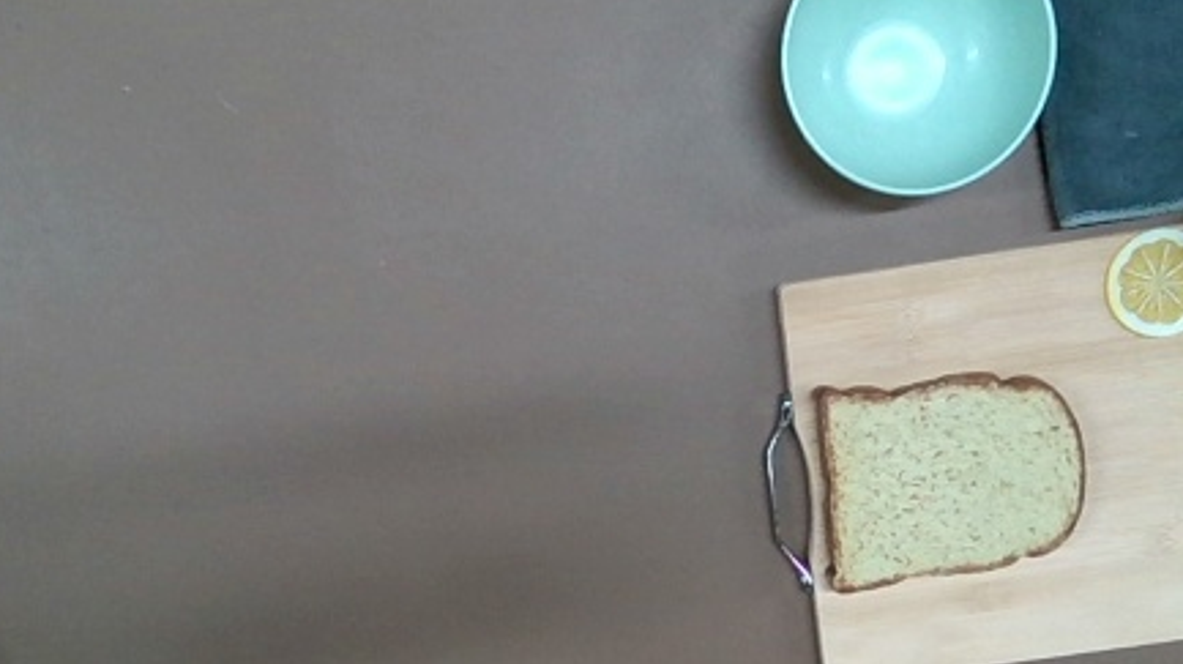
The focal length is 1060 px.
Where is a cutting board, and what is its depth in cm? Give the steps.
Position in the image: (1129, 580)
Endpoints: (1074, 239), (1123, 645)
Apparent size = √((1123 - 1074)² + (645 - 239)²) = 409 px
True size ≈ 23.8 cm
Depth = focal length · true size / apparent size = 1060 · 23.8 / 409 = 61.7 cm
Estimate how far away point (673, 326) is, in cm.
58.8
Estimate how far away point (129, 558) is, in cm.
61.9
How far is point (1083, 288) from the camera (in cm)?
57.5
